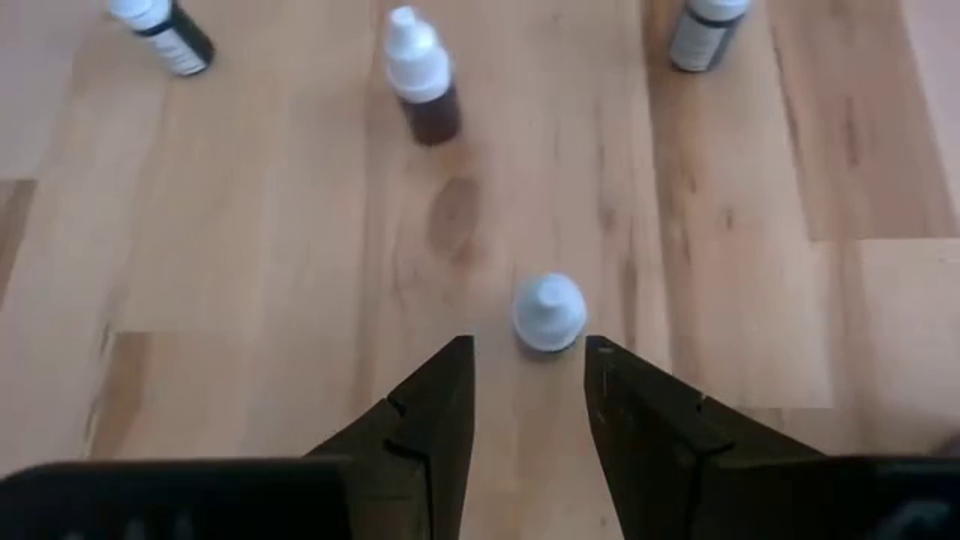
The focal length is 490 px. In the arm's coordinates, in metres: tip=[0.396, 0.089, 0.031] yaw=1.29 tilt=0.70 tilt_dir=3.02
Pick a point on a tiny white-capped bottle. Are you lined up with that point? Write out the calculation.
Tiny white-capped bottle: at (548, 312)
Where the gripper would land if lowered vertically: (540, 374)
Error right in the image ≈ 0.003 m
Error up in the image ≈ 0.007 m
Image right, in the arm's axes = (cos(yaw), sin(yaw)) = (cos(1.29), sin(1.29)) = (0.277, 0.961)
Image up, in the arm's axes = (-sin(yaw), cos(yaw)) = (-0.961, 0.277)
Move = error right × image right + error up × image up = 0.003 × (0.277, 0.961) + 0.007 × (-0.961, 0.277) = (-0.006, 0.005) m
Target = tip + move = (0.396, 0.089) + (-0.006, 0.005) = (0.390, 0.094) m
Distance to move = √((-0.006)² + 0.005²) = 0.008 m
Lined up (within 0.02 m)? 0.008 < 0.02, so yes
